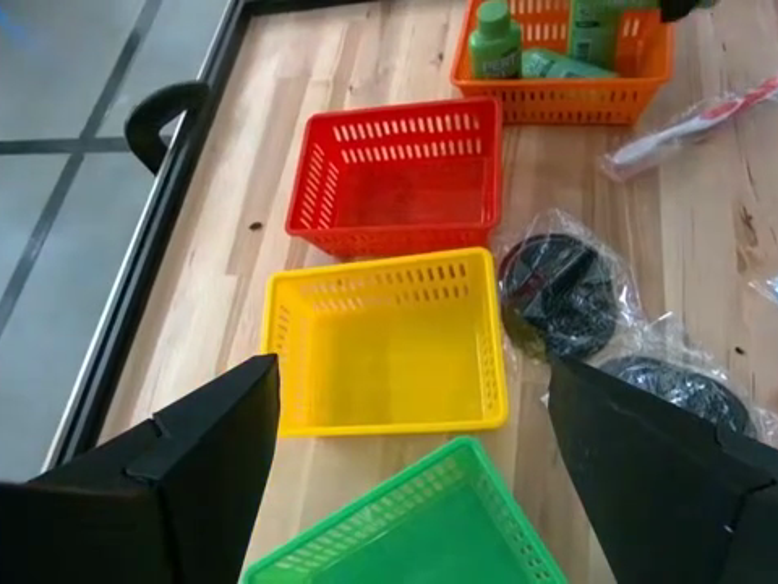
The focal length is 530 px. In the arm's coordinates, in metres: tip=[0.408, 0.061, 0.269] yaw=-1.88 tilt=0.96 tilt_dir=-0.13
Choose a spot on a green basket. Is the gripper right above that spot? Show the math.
Green basket: at (438, 528)
Spot straight below the gripper: (491, 554)
Gap right in the image ≈ -0.030 m
Gap up in the image ≈ 0.016 m
Image right, in the arm's axes = (cos(yaw), sin(yaw)) = (cos(-1.88), sin(-1.88)) = (-0.304, -0.953)
Image up, in the arm's axes = (-sin(yaw), cos(yaw)) = (0.953, -0.304)
Move = gap right × image right + gap up × image up = -0.030 × (-0.304, -0.953) + 0.016 × (0.953, -0.304) = (0.024, 0.024) m
Goal = tip + move = (0.408, 0.061) + (0.024, 0.024) = (0.432, 0.085) m
Distance to move = √(0.024² + 0.024²) = 0.034 m
Lined up (within 0.02 m)? 0.034 ≥ 0.02, so no
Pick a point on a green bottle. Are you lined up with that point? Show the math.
Green bottle: at (496, 39)
Spot straight below the gripper: (491, 554)
Gap right in the image ≈ 0.052 m
Gap up in the image ≈ 0.314 m
Image right, in the arm's axes = (cos(yaw), sin(yaw)) = (cos(-1.88), sin(-1.88)) = (-0.304, -0.953)
Image up, in the arm's axes = (-sin(yaw), cos(yaw)) = (0.953, -0.304)
Move = gap right × image right + gap up × image up = 0.052 × (-0.304, -0.953) + 0.314 × (0.953, -0.304) = (0.283, -0.145) m
Goal = tip + move = (0.408, 0.061) + (0.283, -0.145) = (0.691, -0.084) m
Distance to move = √(0.283² + (-0.145)²) = 0.318 m
Lined up (within 0.02 m)? 0.318 ≥ 0.02, so no
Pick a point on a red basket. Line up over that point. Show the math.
Red basket: at (399, 171)
Spot straight below the gripper: (491, 554)
Gap right in the image ≈ -0.037 m
Gap up in the image ≈ 0.290 m
Image right, in the arm's axes = (cos(yaw), sin(yaw)) = (cos(-1.88), sin(-1.88)) = (-0.304, -0.953)
Image up, in the arm's axes = (-sin(yaw), cos(yaw)) = (0.953, -0.304)
Move = gap right × image right + gap up × image up = -0.037 × (-0.304, -0.953) + 0.290 × (0.953, -0.304) = (0.288, -0.053) m
Goal = tip + move = (0.408, 0.061) + (0.288, -0.053) = (0.696, 0.008) m
Distance to move = √(0.288² + (-0.053)²) = 0.293 m
Lined up already (within 0.02 m)? 0.293 ≥ 0.02, so no
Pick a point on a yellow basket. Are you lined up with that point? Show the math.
Yellow basket: at (381, 326)
Spot straight below the gripper: (491, 554)
Gap right in the image ≈ -0.059 m
Gap up in the image ≈ 0.151 m
Image right, in the arm's axes = (cos(yaw), sin(yaw)) = (cos(-1.88), sin(-1.88)) = (-0.304, -0.953)
Image up, in the arm's axes = (-sin(yaw), cos(yaw)) = (0.953, -0.304)
Move = gap right × image right + gap up × image up = -0.059 × (-0.304, -0.953) + 0.151 × (0.953, -0.304) = (0.162, 0.010) m
Goal = tip + move = (0.408, 0.061) + (0.162, 0.010) = (0.570, 0.071) m
Distance to move = √(0.162² + 0.010²) = 0.162 m
Lined up (within 0.02 m)? 0.162 ≥ 0.02, so no
